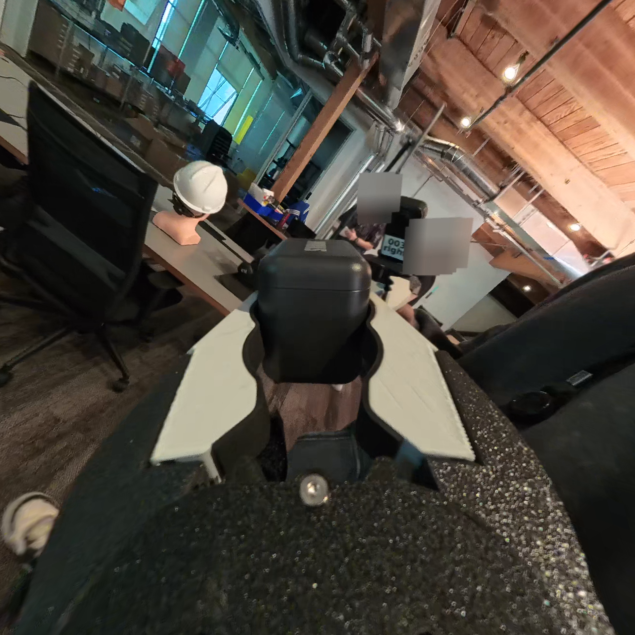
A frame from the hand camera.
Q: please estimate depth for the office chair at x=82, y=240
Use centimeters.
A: The depth is 97.3 centimeters.
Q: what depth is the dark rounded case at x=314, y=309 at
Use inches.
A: Its depth is about 4.3 inches.
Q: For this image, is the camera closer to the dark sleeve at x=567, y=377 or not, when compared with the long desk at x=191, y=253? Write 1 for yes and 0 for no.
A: 1
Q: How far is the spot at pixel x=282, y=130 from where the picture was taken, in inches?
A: 193.3 inches or so.
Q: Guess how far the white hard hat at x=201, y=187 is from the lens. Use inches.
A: Roughly 44.8 inches from the viewpoint.
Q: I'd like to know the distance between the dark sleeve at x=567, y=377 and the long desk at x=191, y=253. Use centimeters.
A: About 139.8 centimeters.
